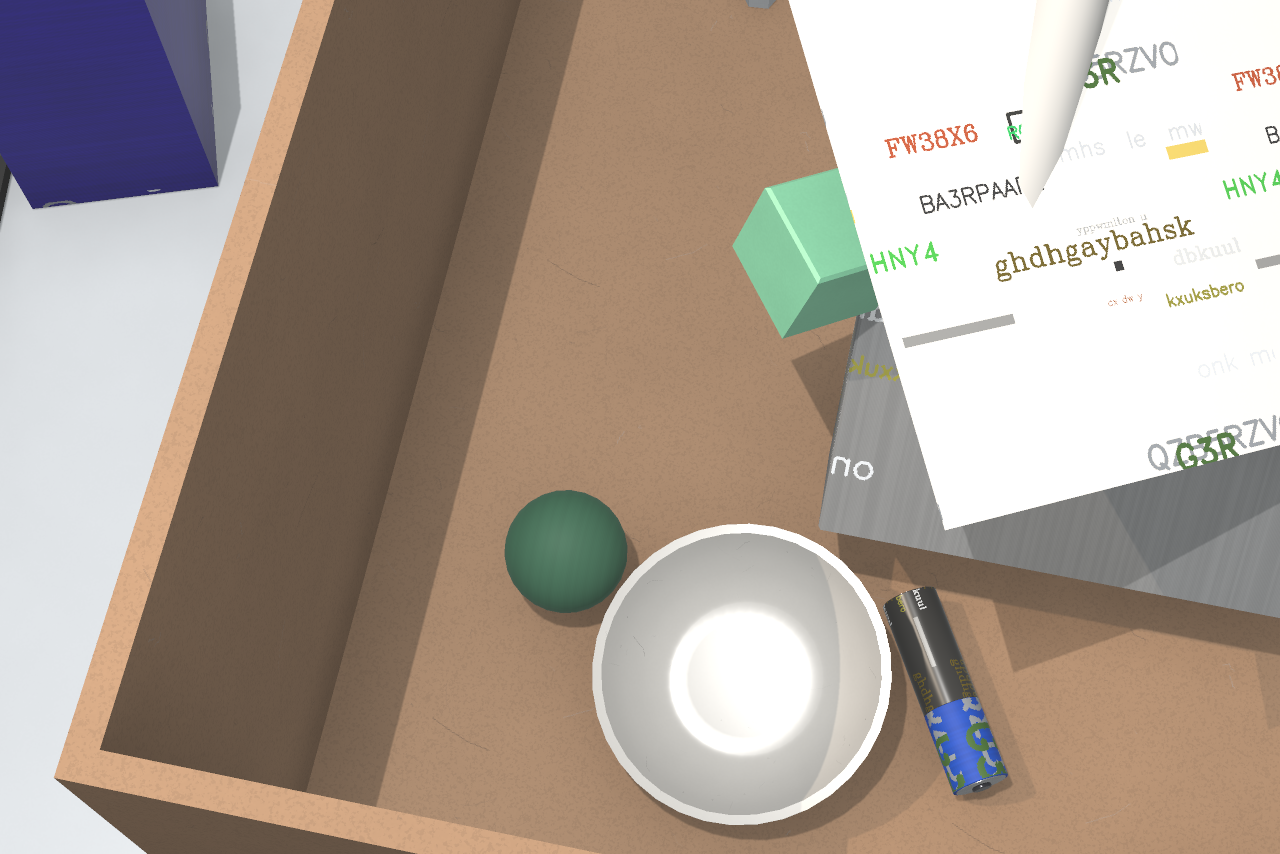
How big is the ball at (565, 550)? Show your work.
True span ≈ 3.9 cm
Opposite edges: (565, 490), (565, 612)
Span in pixels = 612 - 490 = 122 px
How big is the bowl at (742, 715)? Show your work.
True span ≈ 9.4 cm
Opposite edges: (742, 524), (742, 824)
Span in pixels = 824 - 524 = 300 px
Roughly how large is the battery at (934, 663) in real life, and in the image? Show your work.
True span ≈ 6.7 cm
Opposite edges: (907, 592), (983, 790)
Span in pixels = √((983 - 907)² + (790 - 592)²) = 212 px
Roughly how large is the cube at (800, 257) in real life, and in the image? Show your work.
True span ≈ 4.4 cm
Opposite edges: (778, 184), (821, 326)
Span in pixels = √((821 - 778)² + (326 - 184)²) = 148 px
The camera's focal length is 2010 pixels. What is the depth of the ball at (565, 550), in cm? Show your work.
Depth = focal length × true span / span in pixels = 2010 × 3.9 / 122 = 64.3 cm
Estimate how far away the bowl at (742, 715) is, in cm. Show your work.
Depth = focal length × true span / span in pixels = 2010 × 9.4 / 300 = 63.0 cm
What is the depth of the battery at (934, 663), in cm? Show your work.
Depth = focal length × true span / span in pixels = 2010 × 6.7 / 212 = 63.5 cm
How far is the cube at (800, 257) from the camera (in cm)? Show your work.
Depth = focal length × true span / span in pixels = 2010 × 4.4 / 148 = 59.8 cm
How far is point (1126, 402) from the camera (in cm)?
55.4
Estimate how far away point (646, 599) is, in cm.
64.9
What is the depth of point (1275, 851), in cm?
63.4
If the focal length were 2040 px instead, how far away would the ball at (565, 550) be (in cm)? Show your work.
Depth = focal length × true span / span in pixels = 2040 × 3.9 / 122 = 65.2 cm
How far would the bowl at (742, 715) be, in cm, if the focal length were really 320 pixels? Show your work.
Depth = focal length × true span / span in pixels = 320 × 9.4 / 300 = 10.0 cm
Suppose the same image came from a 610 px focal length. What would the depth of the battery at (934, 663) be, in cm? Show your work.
Depth = focal length × true span / span in pixels = 610 × 6.7 / 212 = 19.3 cm
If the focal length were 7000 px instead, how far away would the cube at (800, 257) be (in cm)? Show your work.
Depth = focal length × true span / span in pixels = 7000 × 4.4 / 148 = 208.1 cm
